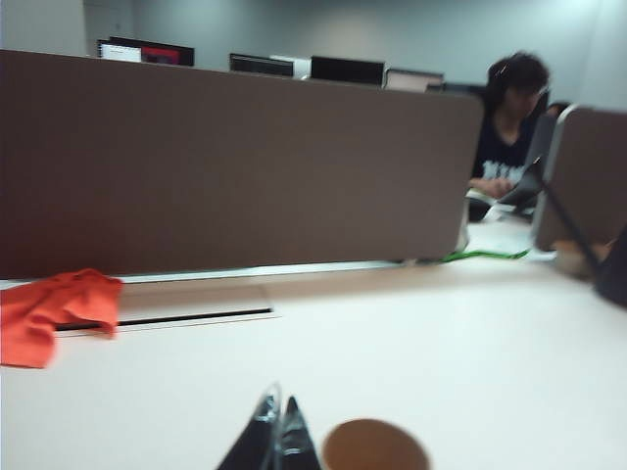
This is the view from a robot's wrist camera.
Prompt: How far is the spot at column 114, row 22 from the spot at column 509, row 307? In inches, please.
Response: That's roughly 199.9 in.

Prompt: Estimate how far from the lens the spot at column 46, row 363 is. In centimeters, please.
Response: 51.6 cm from the camera.

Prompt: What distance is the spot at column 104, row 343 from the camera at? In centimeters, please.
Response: Looks like 56.6 cm.

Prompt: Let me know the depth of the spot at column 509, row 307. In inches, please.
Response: Around 29.9 in.

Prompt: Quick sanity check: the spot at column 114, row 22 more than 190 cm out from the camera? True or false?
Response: true

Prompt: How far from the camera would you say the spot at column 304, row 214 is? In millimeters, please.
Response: The spot at column 304, row 214 sits about 777 mm away.

